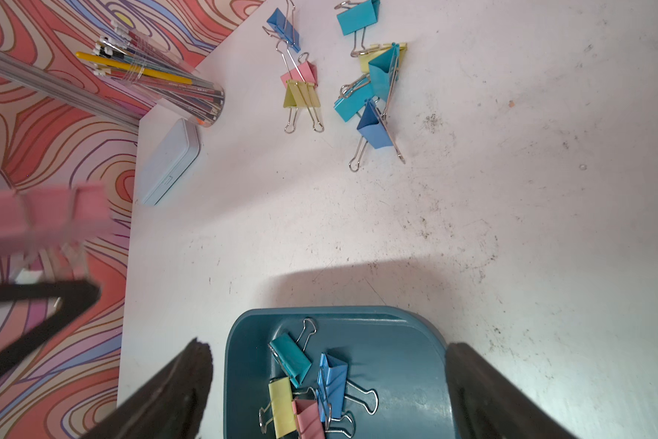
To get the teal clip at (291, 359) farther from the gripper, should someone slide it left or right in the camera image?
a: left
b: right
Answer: a
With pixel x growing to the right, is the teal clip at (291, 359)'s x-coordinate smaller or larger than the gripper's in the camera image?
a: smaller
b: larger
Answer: a
